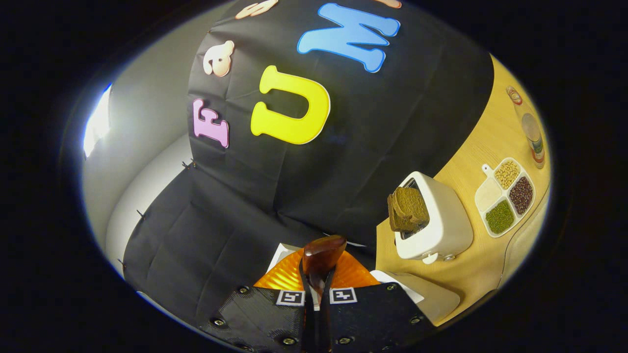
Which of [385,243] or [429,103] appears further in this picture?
[385,243]

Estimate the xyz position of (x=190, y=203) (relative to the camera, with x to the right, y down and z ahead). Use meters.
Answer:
(-0.819, 0.176, 0.792)

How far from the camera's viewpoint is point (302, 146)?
575 millimetres

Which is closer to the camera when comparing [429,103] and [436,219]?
[436,219]

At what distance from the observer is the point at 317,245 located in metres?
0.09

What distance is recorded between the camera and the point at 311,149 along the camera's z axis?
0.57m

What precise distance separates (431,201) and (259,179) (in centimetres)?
68.5

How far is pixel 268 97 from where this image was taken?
0.49 meters

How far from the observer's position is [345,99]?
0.43 meters

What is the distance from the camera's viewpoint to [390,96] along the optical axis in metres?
0.38

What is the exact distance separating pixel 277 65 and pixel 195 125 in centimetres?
59.4

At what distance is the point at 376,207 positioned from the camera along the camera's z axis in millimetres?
636

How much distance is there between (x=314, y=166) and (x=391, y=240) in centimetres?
45.9

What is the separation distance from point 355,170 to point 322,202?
0.747 feet

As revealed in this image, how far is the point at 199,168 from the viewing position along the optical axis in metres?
0.77

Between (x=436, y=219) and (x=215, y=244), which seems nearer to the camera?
(x=436, y=219)

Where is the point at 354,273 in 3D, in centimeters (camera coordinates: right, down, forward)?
(2.7, 7.3, 8.8)

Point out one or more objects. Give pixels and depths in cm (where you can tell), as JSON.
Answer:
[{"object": "spoon", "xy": [324, 255], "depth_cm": 8.9}, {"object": "white toaster", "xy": [441, 226], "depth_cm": 19.8}, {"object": "wooden table", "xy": [490, 137]}, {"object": "bottle", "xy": [532, 132]}]
